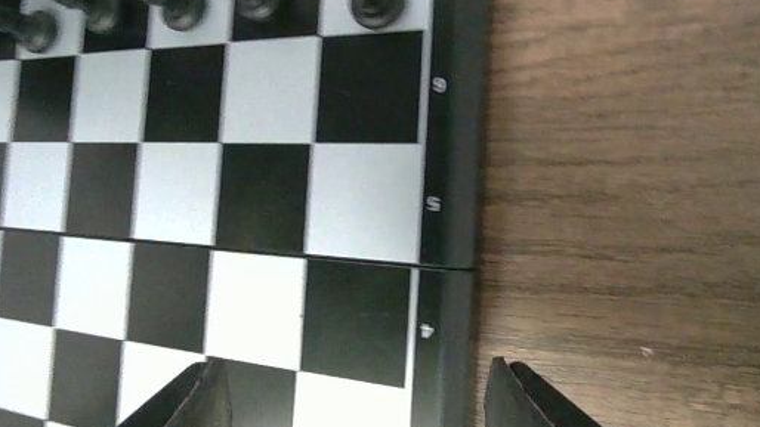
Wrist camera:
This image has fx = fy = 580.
how far ahead along the gripper direction is the board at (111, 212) -> It's 9.9 cm.
Is the fingertip distance to the black pawn at (377, 0) shorter than 23 cm? Return a boolean. -> True
Side of the board with respect to the end effector: left or right? -> Pretty sure it's left.
